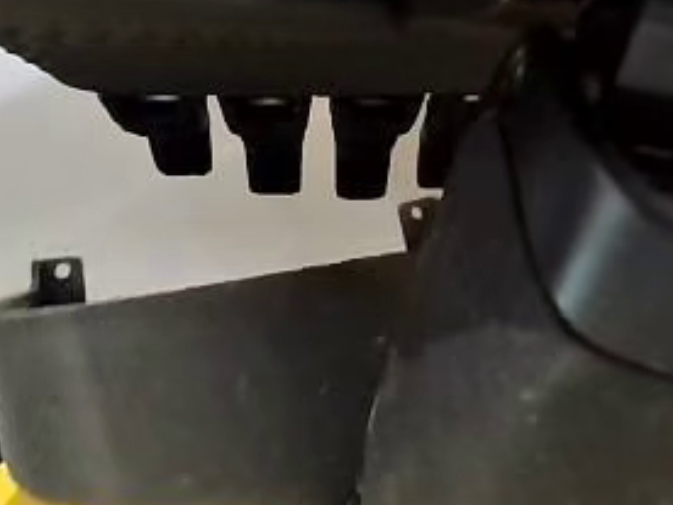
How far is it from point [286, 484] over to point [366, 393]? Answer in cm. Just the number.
1.7
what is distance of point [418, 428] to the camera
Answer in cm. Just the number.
7.3
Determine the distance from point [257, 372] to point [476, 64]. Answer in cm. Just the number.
4.5
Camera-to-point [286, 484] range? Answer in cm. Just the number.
9.5
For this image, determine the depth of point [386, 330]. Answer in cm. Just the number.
8.7
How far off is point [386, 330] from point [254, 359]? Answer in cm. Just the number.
1.7
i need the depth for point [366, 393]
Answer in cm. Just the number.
8.9
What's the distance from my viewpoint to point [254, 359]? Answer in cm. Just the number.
9.1
